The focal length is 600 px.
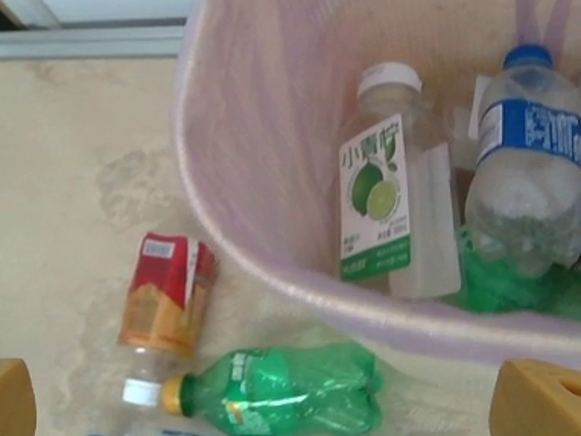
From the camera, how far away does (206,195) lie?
0.197m

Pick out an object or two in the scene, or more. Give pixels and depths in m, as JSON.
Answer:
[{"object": "bin", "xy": [215, 137], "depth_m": 0.224}, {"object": "blue-label bottle", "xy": [523, 161], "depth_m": 0.316}, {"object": "lime-label bottle", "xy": [377, 190], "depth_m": 0.346}]

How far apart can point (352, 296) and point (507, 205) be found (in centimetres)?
16.9

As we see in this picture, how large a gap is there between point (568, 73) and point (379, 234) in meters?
0.185

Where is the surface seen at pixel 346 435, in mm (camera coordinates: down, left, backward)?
(143, -36, -408)

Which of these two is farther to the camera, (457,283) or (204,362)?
(204,362)

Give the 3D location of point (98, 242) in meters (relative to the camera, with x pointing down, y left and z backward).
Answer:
(0.023, 0.183, -0.563)

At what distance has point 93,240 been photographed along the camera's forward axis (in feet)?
1.853

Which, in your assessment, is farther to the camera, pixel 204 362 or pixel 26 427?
pixel 204 362

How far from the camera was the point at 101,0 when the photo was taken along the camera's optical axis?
0.736 m

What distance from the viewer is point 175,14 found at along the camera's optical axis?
2.406 feet

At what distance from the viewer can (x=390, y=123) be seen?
35.1cm

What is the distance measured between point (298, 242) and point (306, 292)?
0.142 m

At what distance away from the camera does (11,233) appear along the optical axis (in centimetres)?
59.3

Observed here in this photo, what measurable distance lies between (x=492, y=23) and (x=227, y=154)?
234 mm

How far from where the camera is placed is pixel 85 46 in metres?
0.674

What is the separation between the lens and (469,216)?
328mm

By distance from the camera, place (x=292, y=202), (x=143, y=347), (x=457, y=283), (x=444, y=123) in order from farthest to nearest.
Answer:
1. (x=143, y=347)
2. (x=444, y=123)
3. (x=457, y=283)
4. (x=292, y=202)
